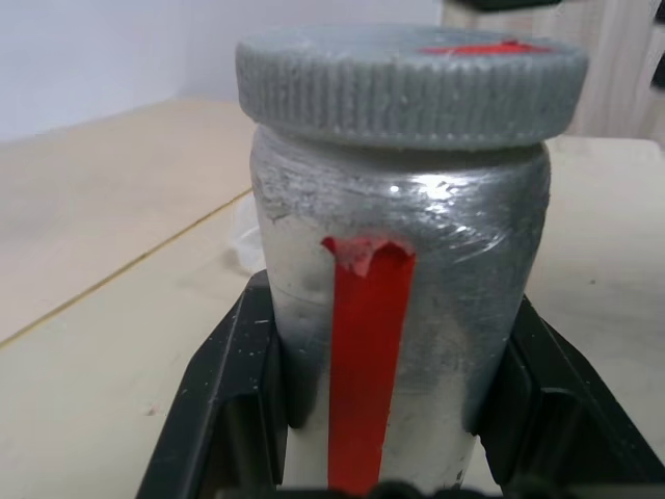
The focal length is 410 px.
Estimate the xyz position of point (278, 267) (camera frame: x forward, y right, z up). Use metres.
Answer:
(0.062, -0.008, -0.003)

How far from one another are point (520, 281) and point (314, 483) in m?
0.053

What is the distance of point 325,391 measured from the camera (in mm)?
66

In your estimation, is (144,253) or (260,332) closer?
(260,332)

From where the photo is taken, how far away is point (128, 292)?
0.252 metres

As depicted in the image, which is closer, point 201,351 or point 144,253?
point 201,351

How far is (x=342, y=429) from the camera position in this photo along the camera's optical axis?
0.067m

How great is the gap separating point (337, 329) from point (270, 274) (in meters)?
0.014

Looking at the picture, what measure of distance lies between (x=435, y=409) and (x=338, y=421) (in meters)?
0.016

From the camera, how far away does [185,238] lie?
30.7 cm

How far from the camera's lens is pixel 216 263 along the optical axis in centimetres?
27.5

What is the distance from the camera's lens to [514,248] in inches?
2.25

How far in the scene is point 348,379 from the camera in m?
0.061

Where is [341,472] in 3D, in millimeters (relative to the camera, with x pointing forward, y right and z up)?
(72, 2, -39)

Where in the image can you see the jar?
(400, 282)

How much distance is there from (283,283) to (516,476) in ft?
0.164

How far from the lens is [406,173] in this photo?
52mm

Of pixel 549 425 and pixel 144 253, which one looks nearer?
pixel 549 425
